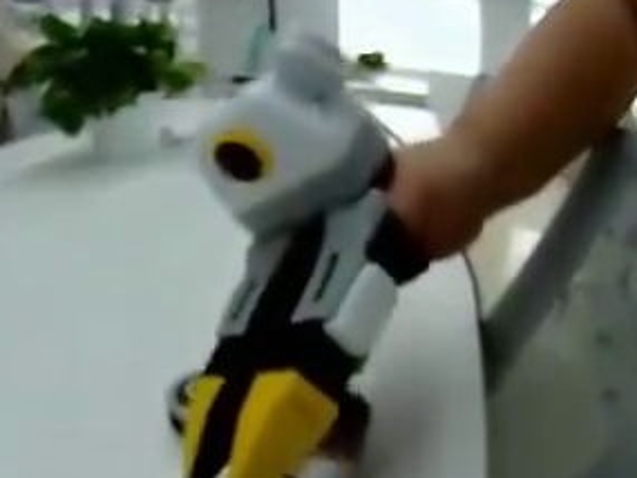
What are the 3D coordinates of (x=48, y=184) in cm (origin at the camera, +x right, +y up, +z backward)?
(-45.0, 10.9, -71.3)

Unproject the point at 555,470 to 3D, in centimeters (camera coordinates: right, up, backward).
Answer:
(14.4, -12.1, -22.6)

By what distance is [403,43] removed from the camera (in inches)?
183.31

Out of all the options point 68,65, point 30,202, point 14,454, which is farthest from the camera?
point 68,65

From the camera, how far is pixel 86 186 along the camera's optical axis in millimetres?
684

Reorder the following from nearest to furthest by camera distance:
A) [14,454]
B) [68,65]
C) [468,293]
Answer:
[14,454]
[468,293]
[68,65]

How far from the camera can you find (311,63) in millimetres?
199

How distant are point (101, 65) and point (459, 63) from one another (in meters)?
4.55

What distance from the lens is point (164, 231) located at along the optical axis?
0.50 m

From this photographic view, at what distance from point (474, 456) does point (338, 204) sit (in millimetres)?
154

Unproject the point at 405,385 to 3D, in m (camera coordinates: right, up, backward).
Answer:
(0.057, -0.089, -0.287)

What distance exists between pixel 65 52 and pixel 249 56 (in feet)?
4.98

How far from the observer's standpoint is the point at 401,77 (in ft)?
15.18

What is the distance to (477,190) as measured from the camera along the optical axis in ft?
0.81

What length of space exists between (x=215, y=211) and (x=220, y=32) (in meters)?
4.78

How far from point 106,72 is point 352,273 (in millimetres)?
747

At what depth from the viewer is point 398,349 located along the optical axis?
1.060 feet

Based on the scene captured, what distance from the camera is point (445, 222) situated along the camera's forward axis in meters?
0.24

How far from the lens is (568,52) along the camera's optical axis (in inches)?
9.85

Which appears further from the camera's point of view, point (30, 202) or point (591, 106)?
point (30, 202)

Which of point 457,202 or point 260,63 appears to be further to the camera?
point 260,63

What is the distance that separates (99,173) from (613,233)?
2.494 ft

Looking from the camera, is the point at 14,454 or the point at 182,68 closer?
the point at 14,454
